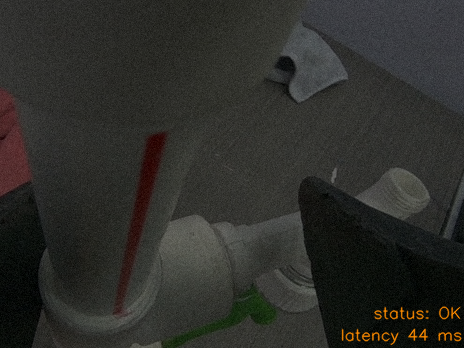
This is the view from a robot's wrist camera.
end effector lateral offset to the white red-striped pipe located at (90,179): Left by 1.3 centimeters.
